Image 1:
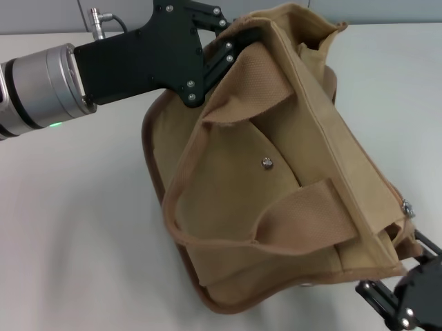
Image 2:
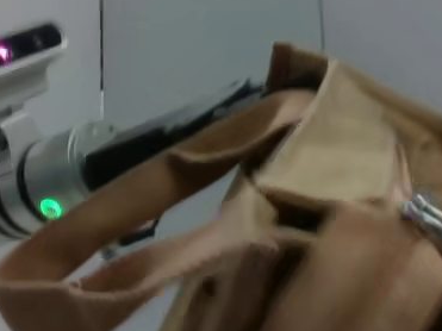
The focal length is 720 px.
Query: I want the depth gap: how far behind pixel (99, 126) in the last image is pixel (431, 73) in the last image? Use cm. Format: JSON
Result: {"result_cm": 32.4}
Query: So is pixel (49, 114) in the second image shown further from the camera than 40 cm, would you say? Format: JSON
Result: {"result": true}
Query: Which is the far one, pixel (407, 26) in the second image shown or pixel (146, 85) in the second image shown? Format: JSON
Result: {"result": "pixel (146, 85) in the second image shown"}
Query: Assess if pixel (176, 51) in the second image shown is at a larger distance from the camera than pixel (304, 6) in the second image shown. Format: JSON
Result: {"result": true}
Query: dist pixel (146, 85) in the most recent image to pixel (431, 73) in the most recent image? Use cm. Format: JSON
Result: {"result_cm": 42.4}
